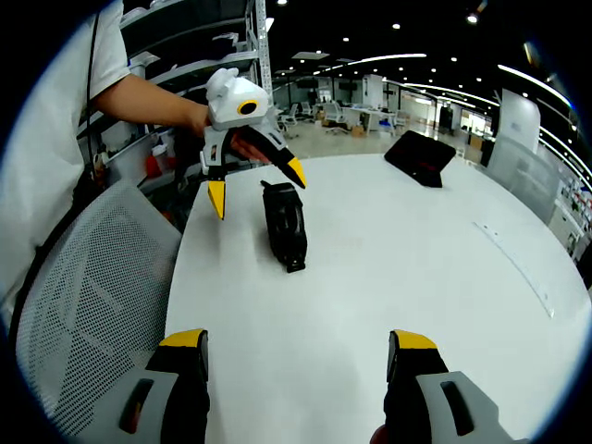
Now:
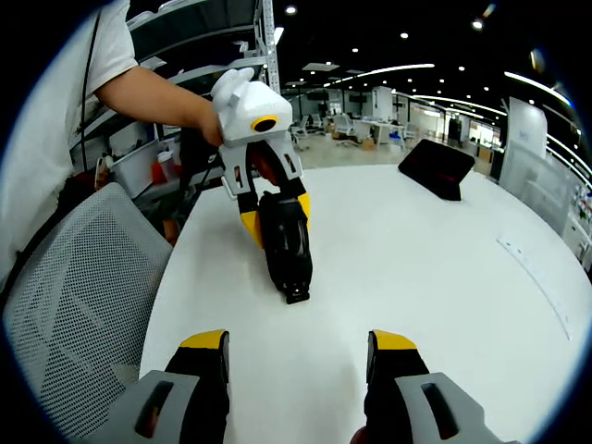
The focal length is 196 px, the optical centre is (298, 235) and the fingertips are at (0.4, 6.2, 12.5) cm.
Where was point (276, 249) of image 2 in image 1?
[277, 227]
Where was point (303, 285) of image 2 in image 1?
[299, 257]
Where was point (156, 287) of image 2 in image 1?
[171, 272]
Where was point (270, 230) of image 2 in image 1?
[272, 213]
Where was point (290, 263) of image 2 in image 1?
[289, 239]
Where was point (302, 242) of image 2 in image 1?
[298, 223]
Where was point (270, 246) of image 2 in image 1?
[272, 225]
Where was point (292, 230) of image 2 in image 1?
[291, 213]
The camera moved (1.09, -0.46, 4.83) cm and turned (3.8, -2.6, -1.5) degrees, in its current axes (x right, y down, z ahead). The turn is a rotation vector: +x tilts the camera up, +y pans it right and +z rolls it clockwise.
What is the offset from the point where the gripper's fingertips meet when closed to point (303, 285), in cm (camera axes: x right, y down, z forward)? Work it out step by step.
Same point in image 1: (299, 257)
Lens distortion: too large to triangulate
Depth: about 19.9 cm
Right of the camera = (x - centre x) * depth / focal length = (303 - 298) * 19.9 / 196 = 0.5 cm
Down from the camera = (y - centre y) * depth / focal length = (285 - 235) * 19.9 / 196 = 5.1 cm
From the fingertips = (right, down, depth) - fingertips = (0.5, 5.1, 19.9) - (0.4, 6.2, 12.5) = (0.1, -1.1, 7.4) cm
If I closed now, would that point be between the fingertips? no
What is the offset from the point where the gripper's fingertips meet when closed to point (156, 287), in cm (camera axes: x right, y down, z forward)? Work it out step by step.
Same point in image 1: (171, 272)
Lens distortion: too large to triangulate
Depth: about 24.4 cm
Right of the camera: about -22.4 cm
Down from the camera: about 8.2 cm
From the fingertips = (right, down, depth) - fingertips = (-22.4, 8.2, 24.4) - (0.4, 6.2, 12.5) = (-22.8, 2.0, 11.9) cm
If I closed now, would that point be between the fingertips? no
